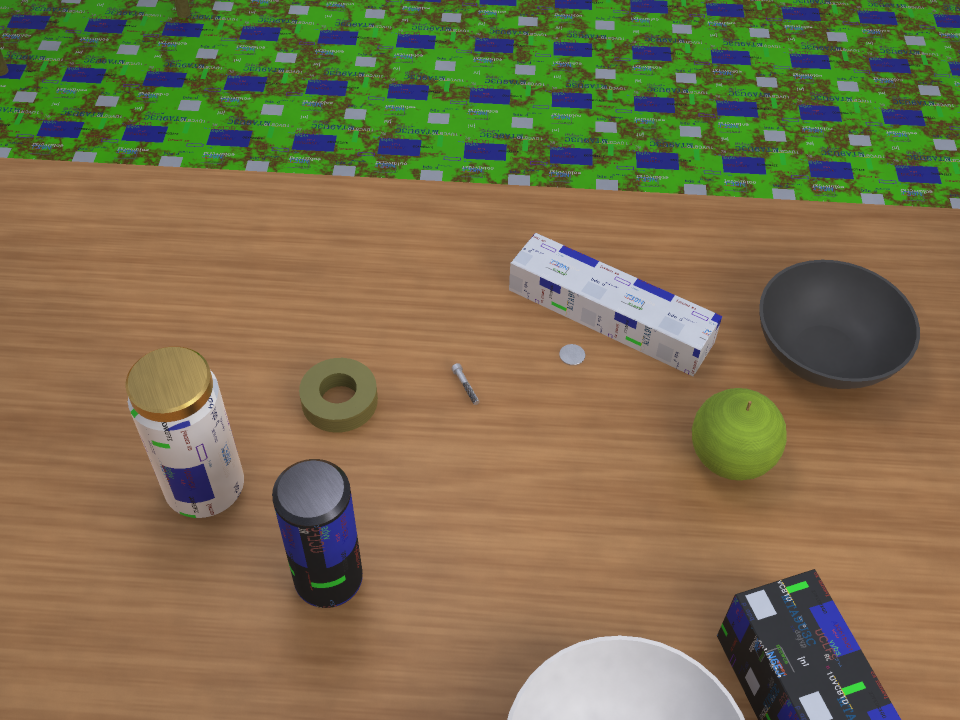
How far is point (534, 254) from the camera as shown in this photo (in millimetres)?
1026

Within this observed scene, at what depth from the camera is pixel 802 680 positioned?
747mm

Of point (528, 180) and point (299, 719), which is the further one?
point (528, 180)

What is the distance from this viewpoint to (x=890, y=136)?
83.39 inches

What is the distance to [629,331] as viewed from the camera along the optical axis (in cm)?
99.5

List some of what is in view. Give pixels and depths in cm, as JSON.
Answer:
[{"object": "jar", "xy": [185, 431], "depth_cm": 79.8}, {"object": "bowl", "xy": [838, 324], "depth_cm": 102.5}]

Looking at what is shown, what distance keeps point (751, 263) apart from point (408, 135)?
114.5 centimetres

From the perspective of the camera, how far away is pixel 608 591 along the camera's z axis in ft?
2.831

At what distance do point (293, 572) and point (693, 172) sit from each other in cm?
142.7

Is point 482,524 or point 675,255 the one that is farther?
point 675,255

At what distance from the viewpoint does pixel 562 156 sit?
207.0cm

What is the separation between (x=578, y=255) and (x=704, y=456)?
9.16 inches

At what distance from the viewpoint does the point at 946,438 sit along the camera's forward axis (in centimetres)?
95.5

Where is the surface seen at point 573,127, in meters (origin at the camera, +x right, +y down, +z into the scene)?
(0.177, -0.441, 2.120)

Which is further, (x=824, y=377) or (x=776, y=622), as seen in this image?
(x=824, y=377)

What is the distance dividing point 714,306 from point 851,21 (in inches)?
61.28

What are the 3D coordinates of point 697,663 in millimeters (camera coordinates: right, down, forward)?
(152, 212, 780)

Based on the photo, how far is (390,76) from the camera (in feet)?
7.231
